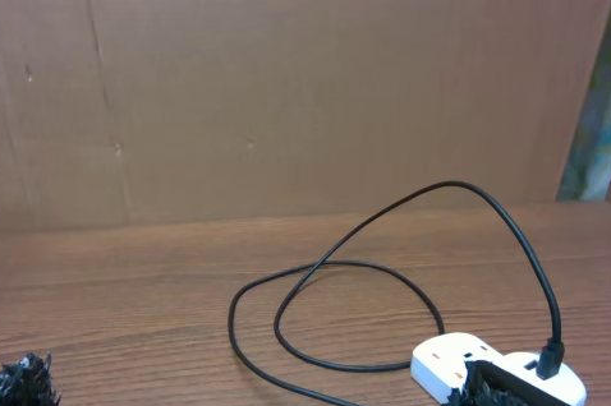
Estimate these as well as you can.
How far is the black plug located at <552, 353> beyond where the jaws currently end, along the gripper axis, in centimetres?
13 centimetres

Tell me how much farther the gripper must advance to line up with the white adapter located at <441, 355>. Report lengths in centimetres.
18 centimetres

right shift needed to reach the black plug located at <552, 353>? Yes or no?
yes

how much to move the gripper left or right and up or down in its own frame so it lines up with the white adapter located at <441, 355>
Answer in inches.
right 5 inches, down 6 inches

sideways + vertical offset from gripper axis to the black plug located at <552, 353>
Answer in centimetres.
right 18 centimetres, down 10 centimetres

